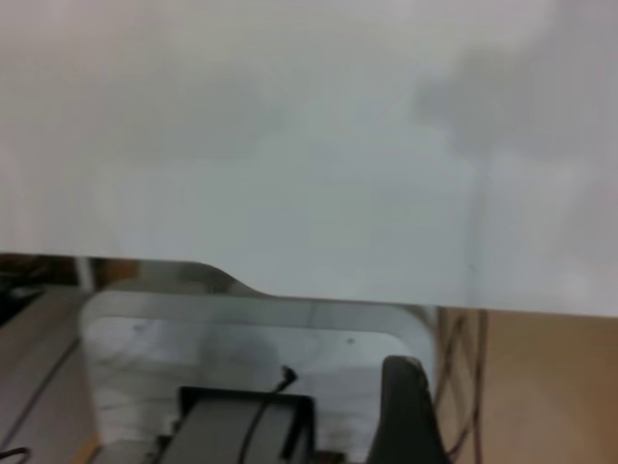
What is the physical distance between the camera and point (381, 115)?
1.202ft

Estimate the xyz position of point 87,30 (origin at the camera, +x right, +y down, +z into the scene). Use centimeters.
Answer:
(-13.7, -13.2, 37.7)

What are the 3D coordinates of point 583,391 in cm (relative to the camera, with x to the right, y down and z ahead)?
(39.4, 21.8, 83.6)

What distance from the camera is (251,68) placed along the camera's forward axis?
36.8cm

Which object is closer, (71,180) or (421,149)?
(421,149)

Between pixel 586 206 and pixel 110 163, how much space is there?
317mm

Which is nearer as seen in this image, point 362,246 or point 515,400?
point 362,246

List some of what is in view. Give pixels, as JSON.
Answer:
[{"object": "grey base plate", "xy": [241, 357]}]

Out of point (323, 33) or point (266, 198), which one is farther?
point (266, 198)

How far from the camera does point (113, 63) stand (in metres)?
0.383

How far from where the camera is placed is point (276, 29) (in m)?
0.355

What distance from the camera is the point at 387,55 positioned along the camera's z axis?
350mm

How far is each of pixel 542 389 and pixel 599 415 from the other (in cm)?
8.9

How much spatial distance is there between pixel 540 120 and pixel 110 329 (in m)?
0.530

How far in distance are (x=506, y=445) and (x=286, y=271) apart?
62.3 centimetres

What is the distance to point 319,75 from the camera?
363mm

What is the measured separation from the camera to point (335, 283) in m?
0.425

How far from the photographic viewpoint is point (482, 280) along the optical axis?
403mm
